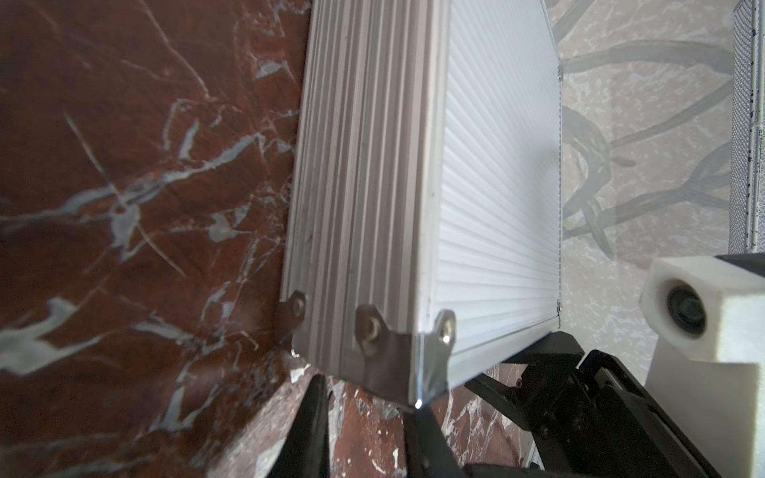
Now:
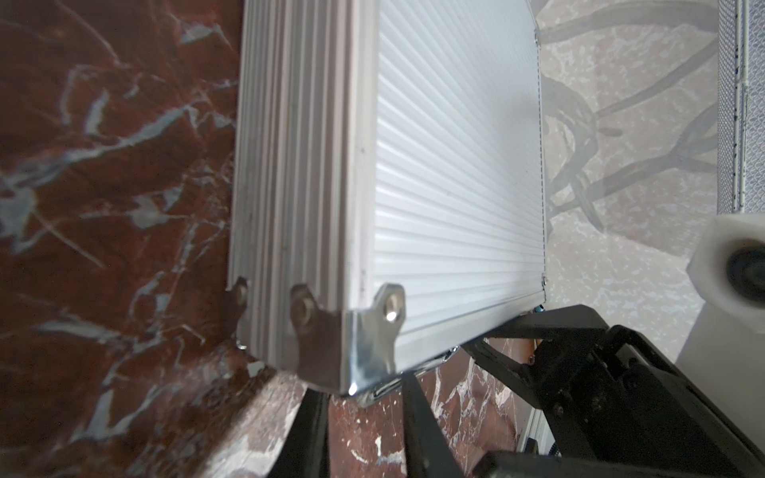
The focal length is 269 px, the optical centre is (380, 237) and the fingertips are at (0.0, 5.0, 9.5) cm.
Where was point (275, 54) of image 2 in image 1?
[344, 96]
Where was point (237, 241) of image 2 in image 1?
[294, 257]
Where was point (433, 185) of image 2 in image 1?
[477, 219]
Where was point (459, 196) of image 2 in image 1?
[496, 229]
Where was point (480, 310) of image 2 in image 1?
[509, 334]
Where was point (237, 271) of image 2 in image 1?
[293, 285]
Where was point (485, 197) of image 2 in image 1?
[515, 229]
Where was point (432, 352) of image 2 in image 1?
[472, 372]
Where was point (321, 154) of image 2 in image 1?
[392, 193]
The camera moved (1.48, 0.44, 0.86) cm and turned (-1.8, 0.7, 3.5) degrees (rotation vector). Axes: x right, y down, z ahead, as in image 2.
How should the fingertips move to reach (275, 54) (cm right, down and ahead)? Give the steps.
In image 1: (344, 96)
Lens distortion: small
Corrected for the turn = (344, 96) rotated by (1.8, -0.7, -3.5) degrees = (331, 87)
Shift in x = 331 - 275 = 56 px
Pixels from centre = 331 - 380 = -49 px
Depth = (focal length × move right - pixels from centre × move ahead) / shift = (269 × 1.48 - (-49) × 0.86) / 56 = (398.12 - (-42.14)) / 56 = 440.26 / 56 = 7.9 cm
Right of the camera ≈ -3.1 cm
Down from the camera ≈ -5.0 cm
From the fingertips = (right, down, depth) - fingertips = (-3.1, -5.0, 7.9) - (0.0, 5.0, 9.5) = (-3.1, -10.0, -1.6) cm
Between the fingers? no
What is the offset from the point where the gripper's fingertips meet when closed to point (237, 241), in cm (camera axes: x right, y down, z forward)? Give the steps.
In image 1: (294, 257)
Lens distortion: small
Corrected for the turn = (294, 257) rotated by (1.8, -0.7, -3.5) degrees = (292, 254)
Shift in x = 292 - 237 = 55 px
Pixels from centre = 292 - 380 = -88 px
Depth = (focal length × move right - pixels from centre × move ahead) / shift = (269 × 1.48 - (-88) × 0.86) / 55 = (398.12 - (-75.68)) / 55 = 473.8 / 55 = 8.6 cm
Right of the camera = (x - centre x) × depth / focal length = (237 - 380) × 8.6 / 269 = -4.6 cm
Down from the camera = (y - centre y) × depth / focal length = (241 - 237) × 8.6 / 269 = 0.1 cm
From the fingertips = (right, down, depth) - fingertips = (-4.6, 0.1, 8.6) - (0.0, 5.0, 9.5) = (-4.6, -4.9, -0.9) cm
Between the fingers? no
